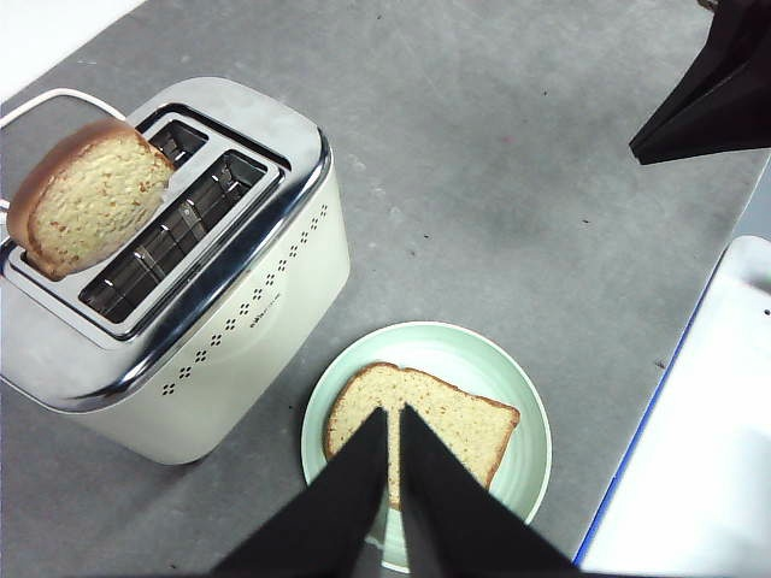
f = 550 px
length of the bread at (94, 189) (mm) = 102
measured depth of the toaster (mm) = 314
